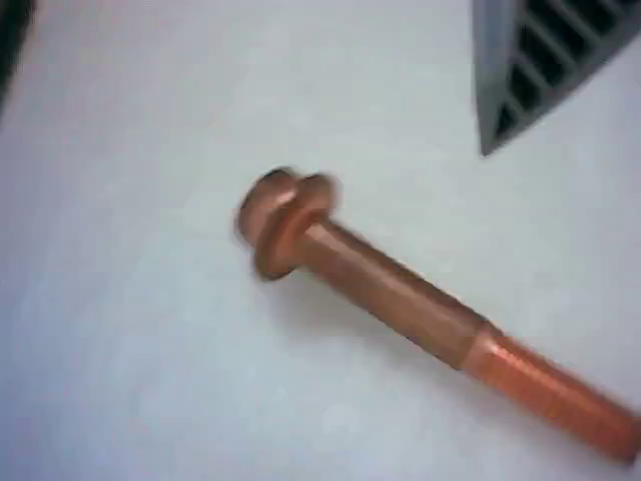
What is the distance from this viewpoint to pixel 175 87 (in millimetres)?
149

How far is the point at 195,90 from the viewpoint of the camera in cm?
14.9

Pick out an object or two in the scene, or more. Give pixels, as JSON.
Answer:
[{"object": "copper bolt", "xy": [401, 290]}]

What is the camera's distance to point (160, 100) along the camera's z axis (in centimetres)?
15.1
